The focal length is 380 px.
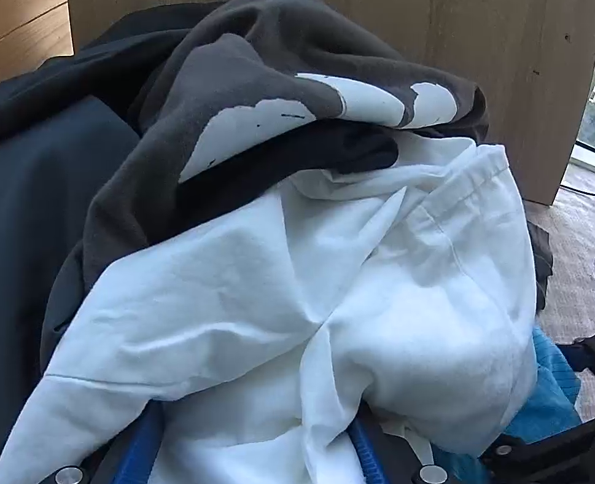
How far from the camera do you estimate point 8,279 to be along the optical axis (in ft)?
0.307

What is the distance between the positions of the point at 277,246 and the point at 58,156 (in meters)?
0.089

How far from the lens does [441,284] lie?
11.2 cm

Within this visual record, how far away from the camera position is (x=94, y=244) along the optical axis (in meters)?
0.098

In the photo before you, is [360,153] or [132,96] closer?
[360,153]

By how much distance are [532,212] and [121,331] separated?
440 mm

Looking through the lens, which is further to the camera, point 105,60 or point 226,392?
point 105,60

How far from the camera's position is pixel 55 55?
0.963 ft

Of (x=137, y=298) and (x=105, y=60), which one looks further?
(x=105, y=60)

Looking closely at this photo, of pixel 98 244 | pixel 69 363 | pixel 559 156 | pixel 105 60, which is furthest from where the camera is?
pixel 559 156

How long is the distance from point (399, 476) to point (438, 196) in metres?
0.087

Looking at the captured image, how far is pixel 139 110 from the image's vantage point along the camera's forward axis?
153 mm

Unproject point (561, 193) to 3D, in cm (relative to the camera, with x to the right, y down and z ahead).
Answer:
(36.1, -8.1, 42.1)

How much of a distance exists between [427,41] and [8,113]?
1.086ft

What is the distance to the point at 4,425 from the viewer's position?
0.272 ft

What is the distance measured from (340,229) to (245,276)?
0.034m

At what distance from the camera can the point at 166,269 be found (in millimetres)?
90

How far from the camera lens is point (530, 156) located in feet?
1.184

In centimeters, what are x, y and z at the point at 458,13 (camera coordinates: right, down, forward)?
(15.4, -21.8, 28.3)

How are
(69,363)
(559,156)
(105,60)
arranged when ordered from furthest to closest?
1. (559,156)
2. (105,60)
3. (69,363)

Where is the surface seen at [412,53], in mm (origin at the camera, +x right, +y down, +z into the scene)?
(111, -179, 312)

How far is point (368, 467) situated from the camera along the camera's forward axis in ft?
0.260

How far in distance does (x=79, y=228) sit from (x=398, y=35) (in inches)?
12.44
